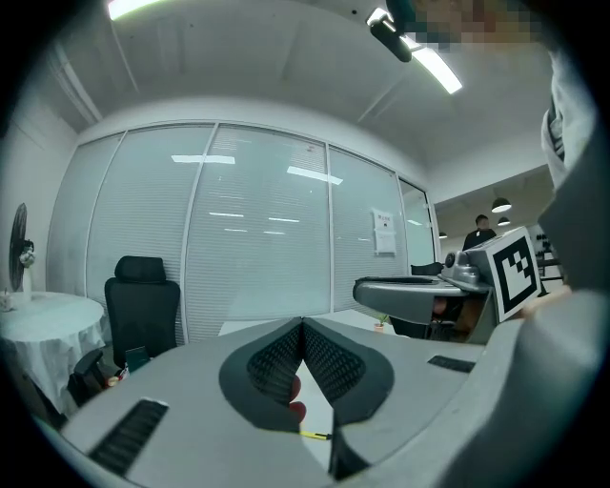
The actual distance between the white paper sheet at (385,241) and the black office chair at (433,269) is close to 565 mm.
